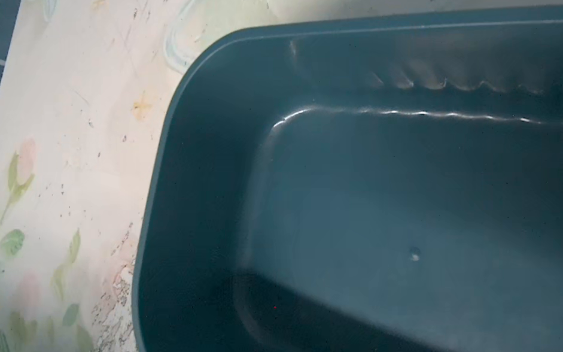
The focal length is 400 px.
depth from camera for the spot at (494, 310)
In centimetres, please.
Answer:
16.7 centimetres
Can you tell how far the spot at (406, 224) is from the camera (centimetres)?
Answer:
19.8 centimetres
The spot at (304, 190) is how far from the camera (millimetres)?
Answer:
237 millimetres
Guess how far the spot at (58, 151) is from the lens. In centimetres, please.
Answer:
43.3 centimetres
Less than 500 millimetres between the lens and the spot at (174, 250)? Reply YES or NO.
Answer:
YES
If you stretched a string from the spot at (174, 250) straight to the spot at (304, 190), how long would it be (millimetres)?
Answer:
77 millimetres
